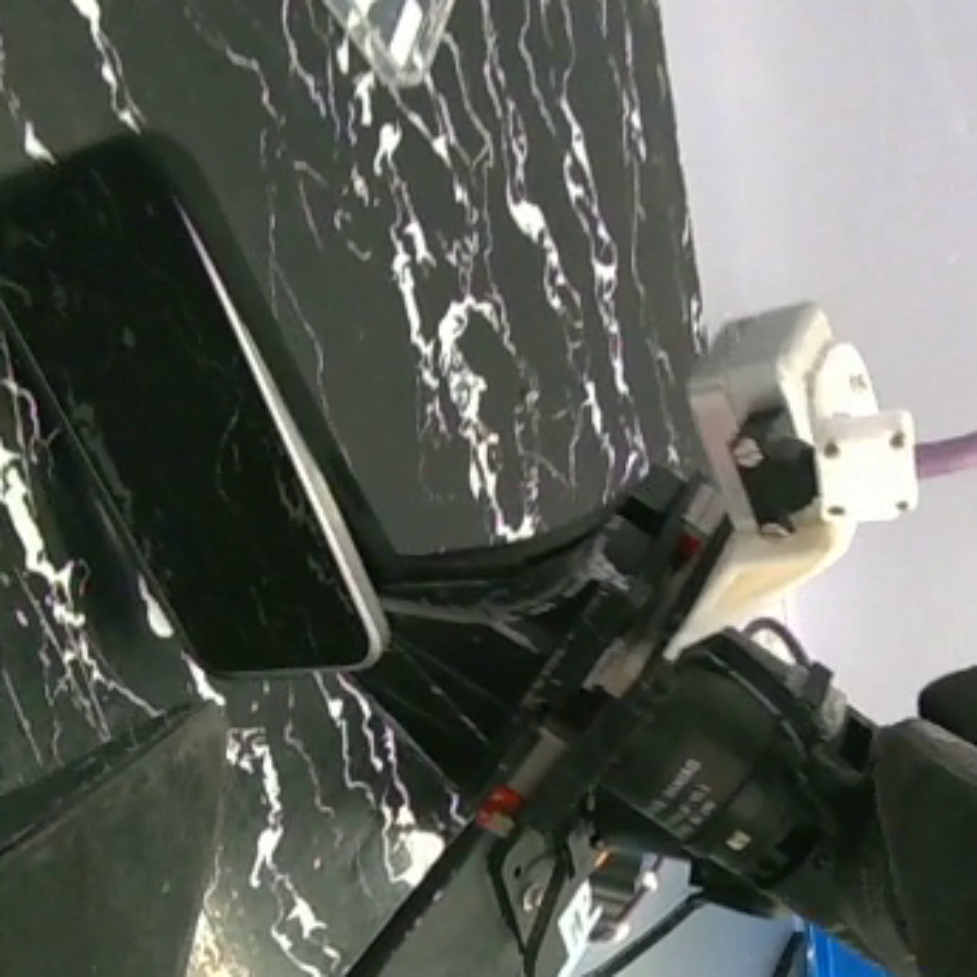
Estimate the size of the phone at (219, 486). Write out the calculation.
Real size ≈ 14.4 cm
Edges: (59, 163), (309, 668)
Size in the image = √((309 − 59)² + (668 − 163)²) = 563 px
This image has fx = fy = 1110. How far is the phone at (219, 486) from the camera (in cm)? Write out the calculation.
Depth = focal length × real size / size in the image = 1110 × 14.4 / 563 = 28.4 cm
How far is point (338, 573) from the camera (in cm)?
29.6
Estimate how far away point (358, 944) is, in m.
0.449
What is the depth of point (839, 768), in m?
0.276
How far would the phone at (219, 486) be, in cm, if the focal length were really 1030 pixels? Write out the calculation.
Depth = focal length × real size / size in the image = 1030 × 14.4 / 563 = 26.3 cm
